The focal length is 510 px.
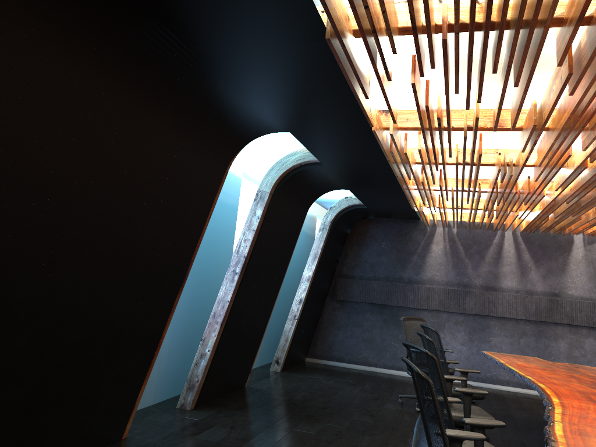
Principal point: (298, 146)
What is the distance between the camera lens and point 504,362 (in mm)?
6694

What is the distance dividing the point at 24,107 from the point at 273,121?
235 centimetres

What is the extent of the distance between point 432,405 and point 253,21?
2.30 metres

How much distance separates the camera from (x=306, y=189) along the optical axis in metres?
7.37

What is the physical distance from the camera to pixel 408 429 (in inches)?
242

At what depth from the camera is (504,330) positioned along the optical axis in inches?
382

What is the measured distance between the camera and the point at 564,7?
2736 mm

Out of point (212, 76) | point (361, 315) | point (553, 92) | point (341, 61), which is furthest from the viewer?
point (361, 315)

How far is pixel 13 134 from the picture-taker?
2857 mm

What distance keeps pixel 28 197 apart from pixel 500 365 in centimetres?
600

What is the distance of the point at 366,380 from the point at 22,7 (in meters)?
8.47

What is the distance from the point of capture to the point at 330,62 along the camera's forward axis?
3.44 meters

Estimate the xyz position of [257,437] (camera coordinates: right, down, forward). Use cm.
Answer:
(-42, 300, 526)

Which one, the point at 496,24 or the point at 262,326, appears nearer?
the point at 496,24

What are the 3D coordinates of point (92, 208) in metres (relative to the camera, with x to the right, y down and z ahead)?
(-1.45, 0.43, 3.59)

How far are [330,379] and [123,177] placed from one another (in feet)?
21.7

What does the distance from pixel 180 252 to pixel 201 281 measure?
2.59 metres

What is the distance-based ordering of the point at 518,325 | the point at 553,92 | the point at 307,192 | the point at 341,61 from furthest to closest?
the point at 518,325 → the point at 307,192 → the point at 553,92 → the point at 341,61

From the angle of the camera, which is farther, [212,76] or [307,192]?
[307,192]

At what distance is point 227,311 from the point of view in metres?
6.28

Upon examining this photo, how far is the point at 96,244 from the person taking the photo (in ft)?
12.2

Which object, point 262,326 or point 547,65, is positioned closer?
point 547,65

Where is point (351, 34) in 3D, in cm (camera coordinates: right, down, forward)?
(32, -67, 305)
